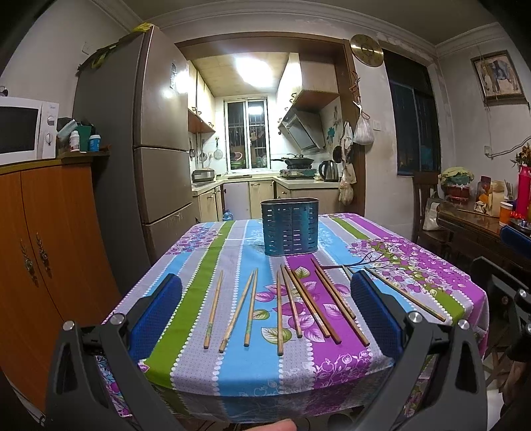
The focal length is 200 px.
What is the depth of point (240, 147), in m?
3.532
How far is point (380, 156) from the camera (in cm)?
143.4
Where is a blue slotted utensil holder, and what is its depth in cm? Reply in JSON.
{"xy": [289, 226], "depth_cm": 51.6}
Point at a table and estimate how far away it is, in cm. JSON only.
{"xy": [186, 371], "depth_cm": 19.0}
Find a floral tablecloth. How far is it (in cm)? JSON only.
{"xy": [232, 332], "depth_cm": 27.0}
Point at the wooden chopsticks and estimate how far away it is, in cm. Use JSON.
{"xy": [292, 305], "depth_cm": 32.2}
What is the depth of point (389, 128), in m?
1.382
